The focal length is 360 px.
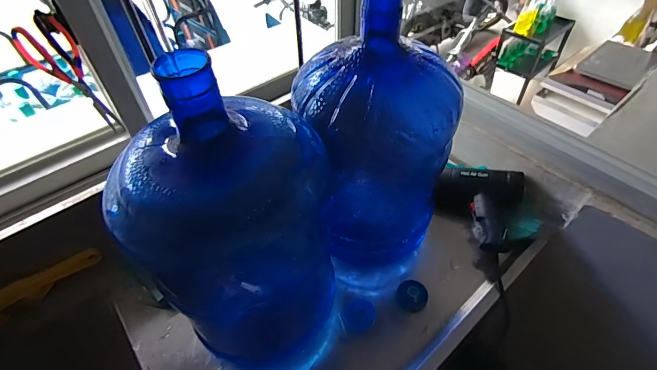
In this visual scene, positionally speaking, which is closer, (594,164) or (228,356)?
(228,356)

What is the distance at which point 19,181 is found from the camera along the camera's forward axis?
0.677 metres

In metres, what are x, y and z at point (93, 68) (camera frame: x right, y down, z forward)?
(-0.397, -0.198, 0.612)

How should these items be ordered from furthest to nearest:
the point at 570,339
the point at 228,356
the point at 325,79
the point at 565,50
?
the point at 565,50
the point at 570,339
the point at 228,356
the point at 325,79

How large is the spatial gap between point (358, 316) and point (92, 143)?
614 mm

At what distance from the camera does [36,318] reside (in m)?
0.690

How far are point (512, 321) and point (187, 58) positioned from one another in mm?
963

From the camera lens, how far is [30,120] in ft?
5.669

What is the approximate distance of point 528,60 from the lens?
221.7cm

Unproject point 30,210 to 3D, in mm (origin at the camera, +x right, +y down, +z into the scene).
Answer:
(-551, 46, 677)

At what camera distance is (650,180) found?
0.632 metres

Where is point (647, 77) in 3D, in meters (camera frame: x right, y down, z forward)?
(0.946, -0.318, 1.043)

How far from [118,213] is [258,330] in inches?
12.52

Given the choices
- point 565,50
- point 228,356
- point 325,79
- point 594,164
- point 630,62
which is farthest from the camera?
point 565,50

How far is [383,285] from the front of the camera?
0.720m

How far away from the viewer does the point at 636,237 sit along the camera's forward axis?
2.053 ft

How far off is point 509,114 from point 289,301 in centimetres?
59.0

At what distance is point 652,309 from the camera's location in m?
0.693

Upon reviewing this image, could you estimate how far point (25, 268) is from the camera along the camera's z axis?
0.657 meters

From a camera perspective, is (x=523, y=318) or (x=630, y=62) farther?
(x=630, y=62)

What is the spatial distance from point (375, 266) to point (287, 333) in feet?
0.712

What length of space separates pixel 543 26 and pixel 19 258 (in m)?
2.432
